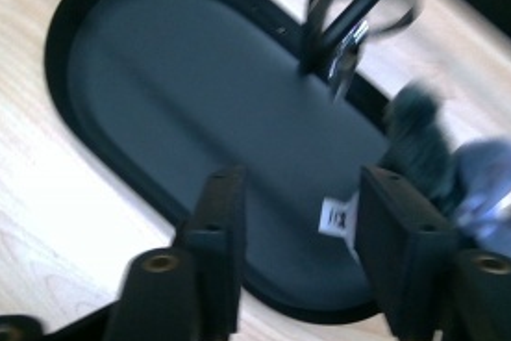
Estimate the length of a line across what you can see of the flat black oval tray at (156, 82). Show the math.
True size ≈ 14.3 cm
Edge pixels: (162, 216), (297, 65)
Size in the image = sqrt((297 - 162)^2 + (216 - 65)^2) = 203 px
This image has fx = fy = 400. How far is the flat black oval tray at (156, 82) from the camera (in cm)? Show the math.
Distance = focal length * true size / size in the image = 400 * 14.3 / 203 = 28.2 cm
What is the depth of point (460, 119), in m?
0.289
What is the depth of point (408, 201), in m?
0.086
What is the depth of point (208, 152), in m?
0.286
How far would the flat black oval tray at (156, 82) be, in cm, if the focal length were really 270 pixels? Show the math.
Distance = focal length * true size / size in the image = 270 * 14.3 / 203 = 19.0 cm
